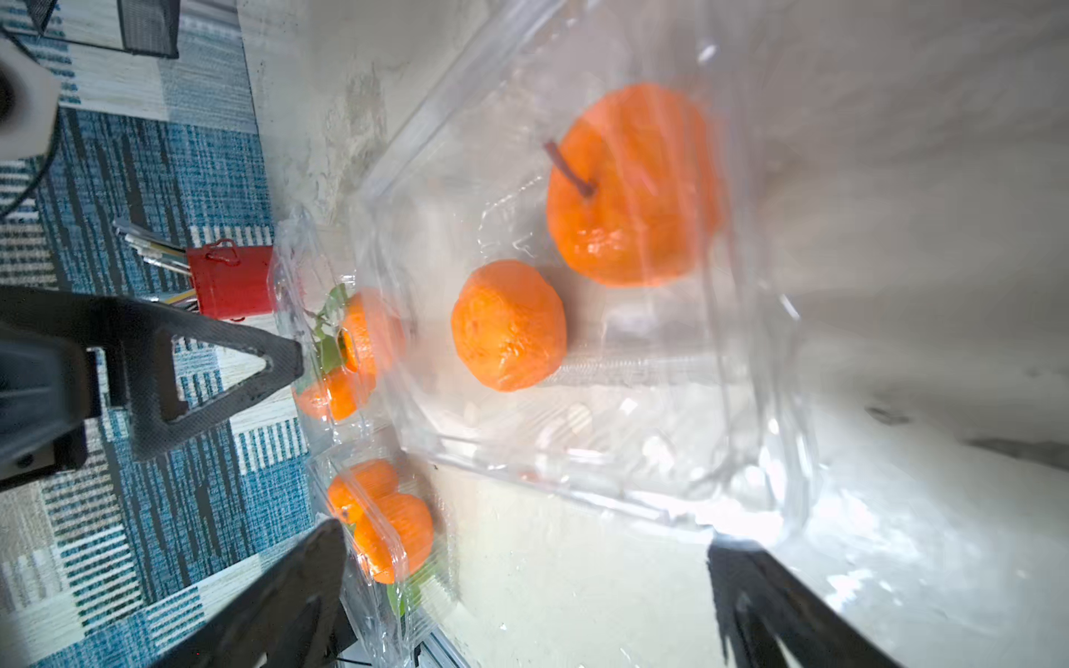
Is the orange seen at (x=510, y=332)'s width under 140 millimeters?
Yes.
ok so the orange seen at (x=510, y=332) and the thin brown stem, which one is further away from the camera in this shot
The orange.
